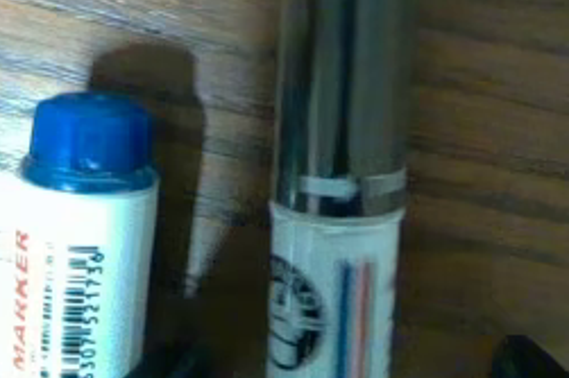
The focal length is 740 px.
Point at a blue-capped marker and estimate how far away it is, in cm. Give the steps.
Location: (82, 236)
Edge pixels: (13, 277), (146, 289)
Size in pixels = √((146 − 13)² + (289 − 277)²) = 134 px
True size ≈ 1.5 cm
Depth = focal length × true size / size in pixels = 740 × 1.5 / 134 = 8.3 cm
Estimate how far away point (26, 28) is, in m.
0.089
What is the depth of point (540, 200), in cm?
9.5
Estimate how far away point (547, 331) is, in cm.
9.8
